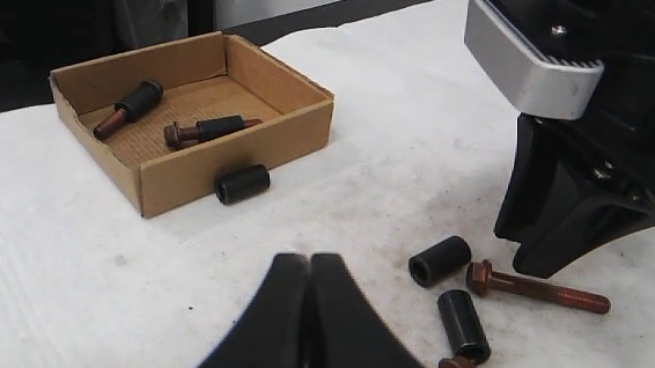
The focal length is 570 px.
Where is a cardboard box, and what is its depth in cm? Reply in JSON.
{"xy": [214, 74], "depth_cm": 51.9}
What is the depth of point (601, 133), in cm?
23.6
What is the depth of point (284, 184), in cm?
39.5
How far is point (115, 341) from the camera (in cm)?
28.2
